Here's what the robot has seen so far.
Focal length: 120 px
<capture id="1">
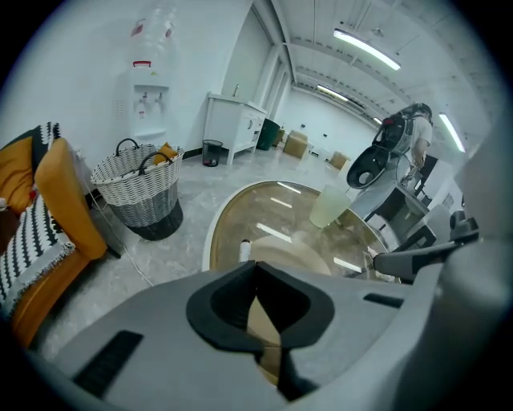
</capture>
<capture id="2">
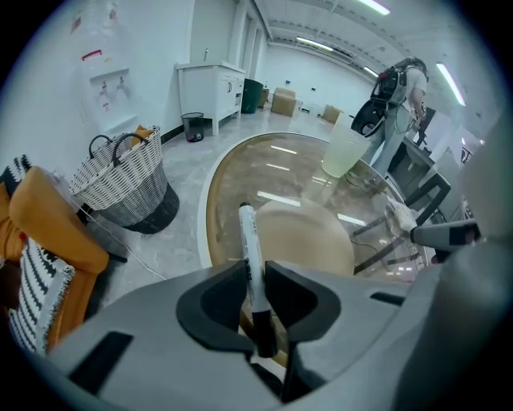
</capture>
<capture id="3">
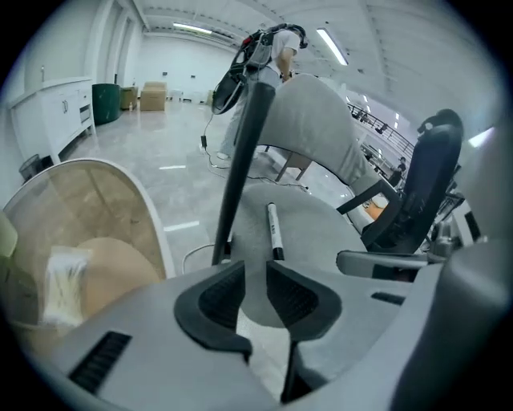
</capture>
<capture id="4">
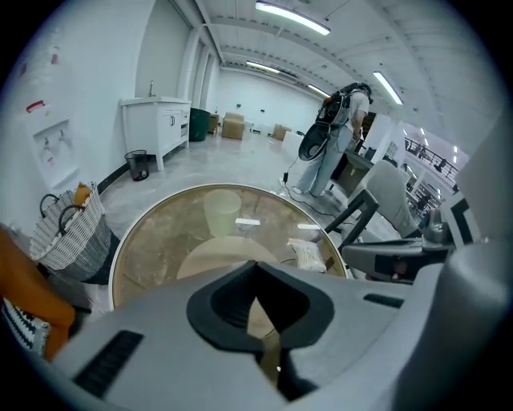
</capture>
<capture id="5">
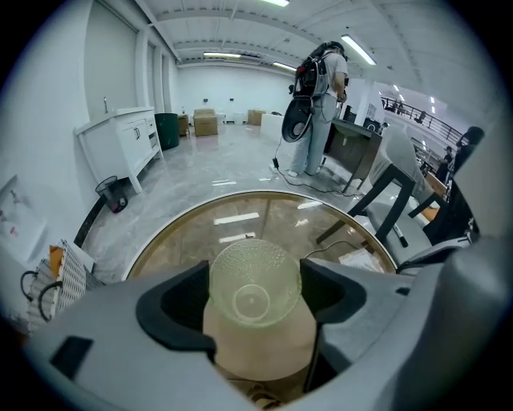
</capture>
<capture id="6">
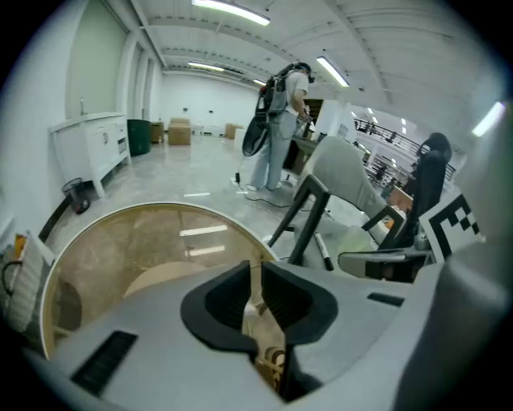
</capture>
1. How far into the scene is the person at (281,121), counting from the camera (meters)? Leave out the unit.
1.01
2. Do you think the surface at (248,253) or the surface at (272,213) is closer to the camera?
surface at (248,253)
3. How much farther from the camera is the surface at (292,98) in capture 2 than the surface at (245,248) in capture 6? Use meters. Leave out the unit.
2.10
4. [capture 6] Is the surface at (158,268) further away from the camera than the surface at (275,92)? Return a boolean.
false
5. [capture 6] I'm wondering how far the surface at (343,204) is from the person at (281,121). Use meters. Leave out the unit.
1.83
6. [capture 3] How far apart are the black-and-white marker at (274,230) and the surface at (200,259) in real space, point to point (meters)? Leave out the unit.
0.48
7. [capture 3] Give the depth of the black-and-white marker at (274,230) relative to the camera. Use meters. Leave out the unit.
0.20
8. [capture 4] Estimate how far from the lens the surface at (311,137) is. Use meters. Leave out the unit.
1.14
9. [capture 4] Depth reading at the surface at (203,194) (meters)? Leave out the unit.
0.41
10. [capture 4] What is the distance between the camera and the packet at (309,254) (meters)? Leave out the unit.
0.28
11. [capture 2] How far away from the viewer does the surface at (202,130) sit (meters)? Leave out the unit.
1.16
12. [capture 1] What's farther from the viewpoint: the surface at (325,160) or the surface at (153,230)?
surface at (325,160)
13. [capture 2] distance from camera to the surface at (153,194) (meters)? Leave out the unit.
0.43
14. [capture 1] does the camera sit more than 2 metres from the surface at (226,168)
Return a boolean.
false
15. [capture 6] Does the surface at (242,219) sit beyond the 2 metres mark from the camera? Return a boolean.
false
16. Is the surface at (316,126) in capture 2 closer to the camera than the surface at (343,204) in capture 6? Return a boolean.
false
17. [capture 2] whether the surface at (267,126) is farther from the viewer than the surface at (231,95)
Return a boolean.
true
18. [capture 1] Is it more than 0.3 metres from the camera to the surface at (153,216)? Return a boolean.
true
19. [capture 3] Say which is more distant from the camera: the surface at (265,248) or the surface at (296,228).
surface at (296,228)
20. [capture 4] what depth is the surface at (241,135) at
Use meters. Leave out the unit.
3.09
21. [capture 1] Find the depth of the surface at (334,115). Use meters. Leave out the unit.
4.04
